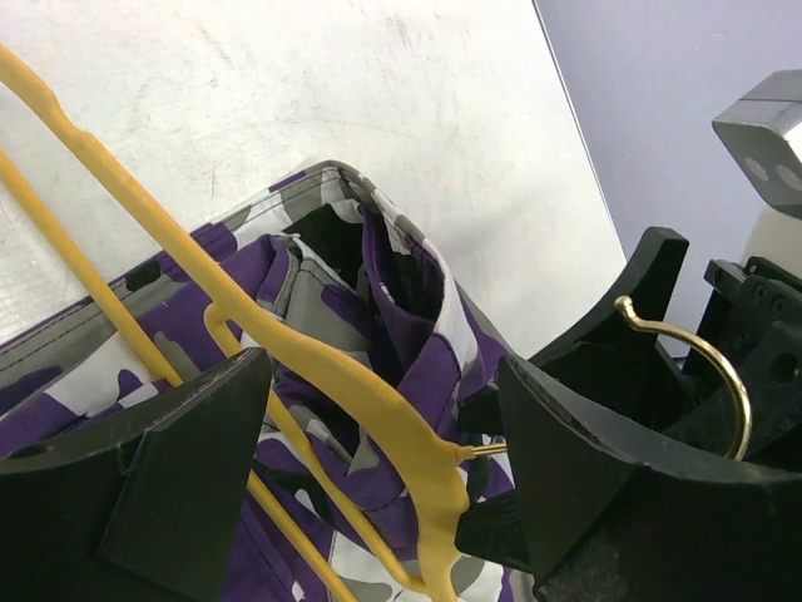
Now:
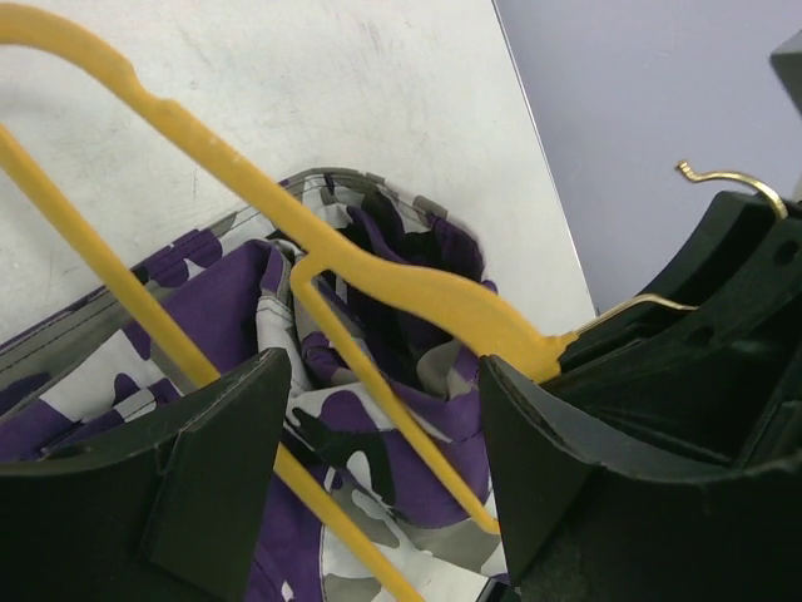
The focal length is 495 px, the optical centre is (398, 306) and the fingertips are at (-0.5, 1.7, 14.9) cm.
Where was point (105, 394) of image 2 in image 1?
[110, 389]
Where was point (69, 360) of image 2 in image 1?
[79, 355]
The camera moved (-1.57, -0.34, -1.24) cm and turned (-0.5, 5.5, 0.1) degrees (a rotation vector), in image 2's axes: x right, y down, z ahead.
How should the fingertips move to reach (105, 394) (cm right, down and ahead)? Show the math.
In image 1: (110, 389)
Lens distortion: small
With the camera's turn undone = (110, 389) rotated by (0.5, -5.5, -0.1) degrees = (43, 390)
Parallax in x = 43 - 105 = -62 px
Pixels from centre = 43 - 398 = -355 px
Depth = (focal length * move right - pixels from centre * move ahead) / parallax = (495 * (-1.57) - (-355) * (-1.24)) / (-62) = (-777.15 - 440.2) / (-62) = -1217.35 / (-62) = 19.6 cm
Right of the camera = (x - centre x) * depth / focal length = (105 - 398) * 19.6 / 495 = -11.6 cm
Down from the camera = (y - centre y) * depth / focal length = (394 - 306) * 19.6 / 495 = 3.5 cm
Offset = (right, down, depth) - fingertips = (-11.6, 3.5, 19.6) - (-0.5, 1.7, 14.9) = (-11.1, 1.8, 4.7) cm
Between the fingers? no
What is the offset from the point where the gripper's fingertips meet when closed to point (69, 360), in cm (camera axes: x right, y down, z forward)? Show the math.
In image 1: (79, 355)
Lens distortion: small
With the camera's turn undone = (79, 355) rotated by (0.5, -5.5, -0.1) degrees = (7, 355)
Parallax in x = 7 - 69 = -62 px
Pixels from centre = 7 - 398 = -391 px
Depth = (focal length * move right - pixels from centre * move ahead) / parallax = (495 * (-1.57) - (-391) * (-1.24)) / (-62) = (-777.15 - 484.84) / (-62) = -1261.99 / (-62) = 20.4 cm
Right of the camera ≈ -13.8 cm
Down from the camera ≈ 2.2 cm
Offset = (right, down, depth) - fingertips = (-13.8, 2.2, 20.4) - (-0.5, 1.7, 14.9) = (-13.3, 0.5, 5.5) cm
Between the fingers? no
